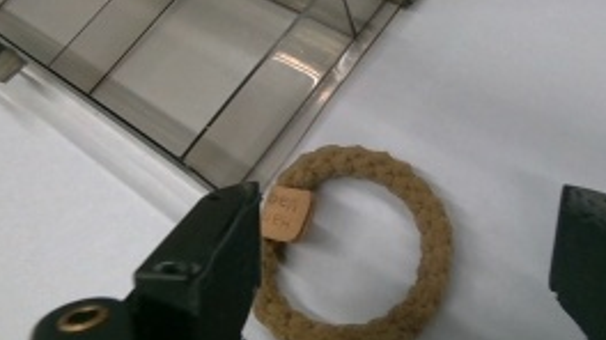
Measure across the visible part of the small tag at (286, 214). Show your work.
Real span ≈ 1.3 cm
Edges: (282, 239), (291, 189)
Span in pixels = √((291 - 282)² + (239 - 189)²) = 51 px
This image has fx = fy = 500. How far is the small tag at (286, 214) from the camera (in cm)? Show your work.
Depth = focal length · real span / span in pixels = 500 · 1.3 / 51 = 12.7 cm
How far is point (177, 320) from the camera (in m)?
0.06
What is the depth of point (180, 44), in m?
0.17
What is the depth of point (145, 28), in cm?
18.1
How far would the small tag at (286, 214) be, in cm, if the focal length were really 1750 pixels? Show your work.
Depth = focal length · real span / span in pixels = 1750 · 1.3 / 51 = 44.6 cm
